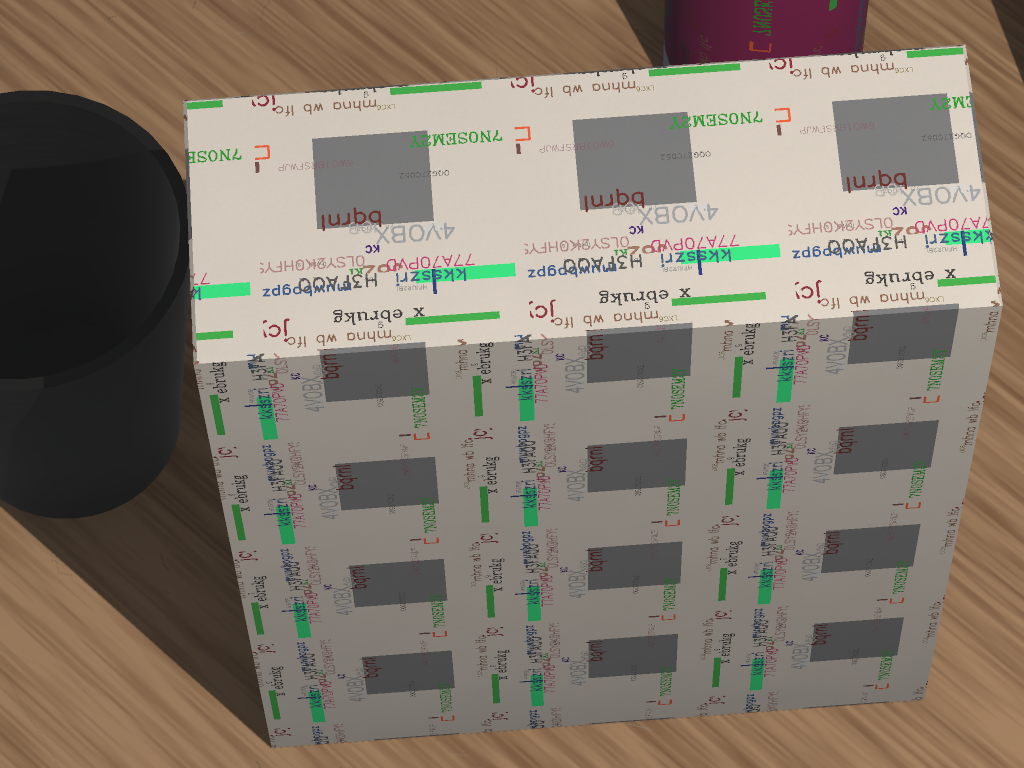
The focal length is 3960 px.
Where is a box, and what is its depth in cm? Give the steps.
Position in the image: (592, 387)
Endpoints: (206, 425), (989, 369)
Span in pixels = sqrt((989 - 206)**2 + (425 - 369)**2) = 785 px
Physical span ~ 16.0 cm
Depth = focal length * physical span / span in pixels = 3960 * 16.0 / 785 = 80.7 cm
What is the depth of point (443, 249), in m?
0.791
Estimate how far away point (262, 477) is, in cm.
83.1
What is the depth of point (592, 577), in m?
0.890
